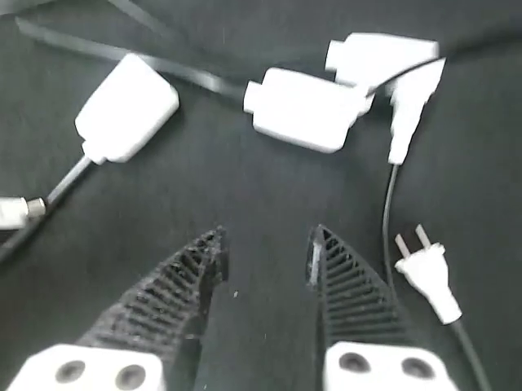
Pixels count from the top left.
From where this photo was taken, how far away is the loose two-prong plug at pixel (427,273)? A rough figure will do.
20 centimeters
What depth would a depth sensor at the camera report for the white socket? A rough figure will do.
19 centimeters
What is the true length of the white socket, not its size in pixels? A rough figure will do.
6 centimeters
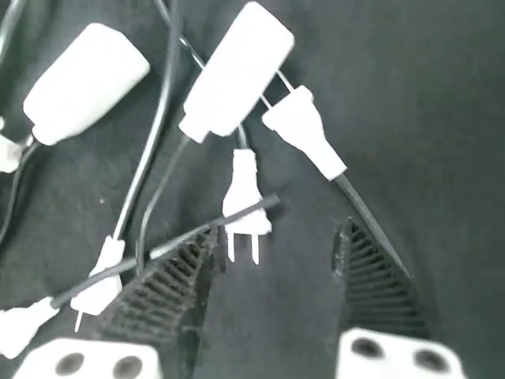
From where this photo was taken, how far away is the long socket? A rough figure will do.
14 centimeters
What is the true length of the long socket, not its size in pixels? A rough figure will do.
5 centimeters
